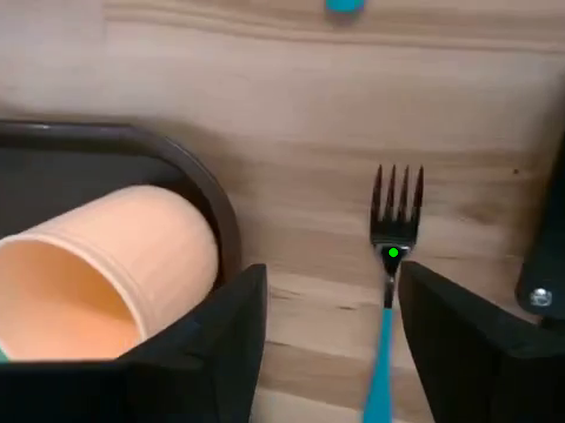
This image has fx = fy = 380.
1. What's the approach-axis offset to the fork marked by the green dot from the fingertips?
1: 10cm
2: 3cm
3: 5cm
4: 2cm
1
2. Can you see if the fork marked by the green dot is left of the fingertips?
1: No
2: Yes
1
